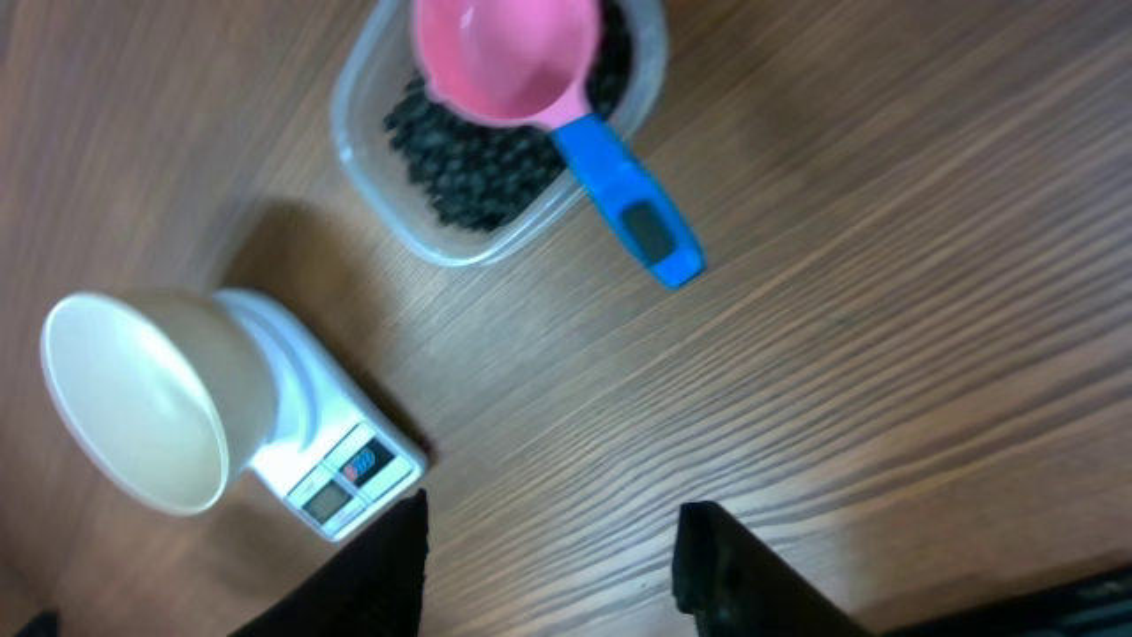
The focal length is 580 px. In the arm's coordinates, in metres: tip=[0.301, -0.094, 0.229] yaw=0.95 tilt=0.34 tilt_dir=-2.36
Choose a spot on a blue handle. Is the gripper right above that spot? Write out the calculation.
Blue handle: at (627, 193)
Going straight down, the gripper lands at: (694, 264)
Offset right in the image ≈ -0.029 m
Offset up in the image ≈ 0.028 m
Image right, in the arm's axes = (cos(yaw), sin(yaw)) = (cos(0.95), sin(0.95)) = (0.582, 0.813)
Image up, in the arm's axes = (-sin(yaw), cos(yaw)) = (-0.813, 0.582)
Move = offset right × image right + offset up × image up = -0.029 × (0.582, 0.813) + 0.028 × (-0.813, 0.582) = (-0.040, -0.007) m
Target = tip + move = (0.301, -0.094) + (-0.040, -0.007) = (0.261, -0.101) m
Length of the move = √((-0.040)² + (-0.007)²) = 0.041 m
Lined up (within 0.02 m)? 0.041 ≥ 0.02, so no
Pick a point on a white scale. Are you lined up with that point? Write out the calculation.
White scale: at (336, 462)
Going straight down, the gripper lands at: (694, 264)
Offset right in the image ≈ -0.270 m
Offset up in the image ≈ -0.208 m
Image right, in the arm's axes = (cos(yaw), sin(yaw)) = (cos(0.95), sin(0.95)) = (0.582, 0.813)
Image up, in the arm's axes = (-sin(yaw), cos(yaw)) = (-0.813, 0.582)
Move = offset right × image right + offset up × image up = -0.270 × (0.582, 0.813) + (-0.208) × (-0.813, 0.582) = (0.012, -0.341) m
Target = tip + move = (0.301, -0.094) + (0.012, -0.341) = (0.313, -0.435) m
Length of the move = √(0.012² + (-0.341)²) = 0.341 m
Lined up (within 0.02 m)? 0.341 ≥ 0.02, so no
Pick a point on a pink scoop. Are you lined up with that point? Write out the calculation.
Pink scoop: at (504, 50)
Going straight down, the gripper lands at: (694, 264)
Offset right in the image ≈ -0.091 m
Offset up in the image ≈ 0.085 m
Image right, in the arm's axes = (cos(yaw), sin(yaw)) = (cos(0.95), sin(0.95)) = (0.582, 0.813)
Image up, in the arm's axes = (-sin(yaw), cos(yaw)) = (-0.813, 0.582)
Move = offset right × image right + offset up × image up = -0.091 × (0.582, 0.813) + 0.085 × (-0.813, 0.582) = (-0.122, -0.025) m
Target = tip + move = (0.301, -0.094) + (-0.122, -0.025) = (0.179, -0.119) m
Length of the move = √((-0.122)² + (-0.025)²) = 0.125 m
Lined up (within 0.02 m)? 0.125 ≥ 0.02, so no
